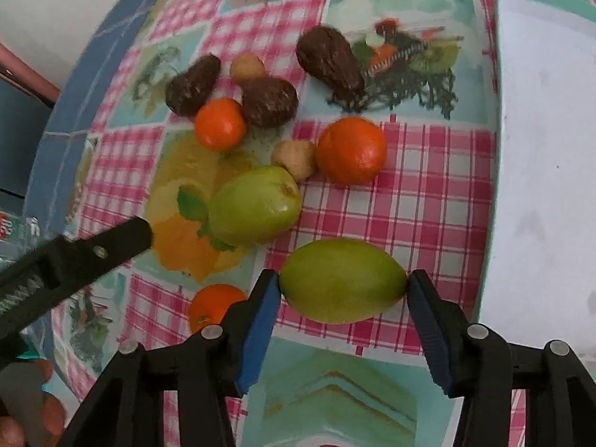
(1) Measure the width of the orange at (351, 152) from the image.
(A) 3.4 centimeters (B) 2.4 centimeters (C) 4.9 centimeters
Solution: A
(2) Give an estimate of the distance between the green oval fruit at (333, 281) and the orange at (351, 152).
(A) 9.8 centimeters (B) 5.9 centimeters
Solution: B
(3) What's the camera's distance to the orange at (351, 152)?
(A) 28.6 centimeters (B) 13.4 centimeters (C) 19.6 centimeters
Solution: B
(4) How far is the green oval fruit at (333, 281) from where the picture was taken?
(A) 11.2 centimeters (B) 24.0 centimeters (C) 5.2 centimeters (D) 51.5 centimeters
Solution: A
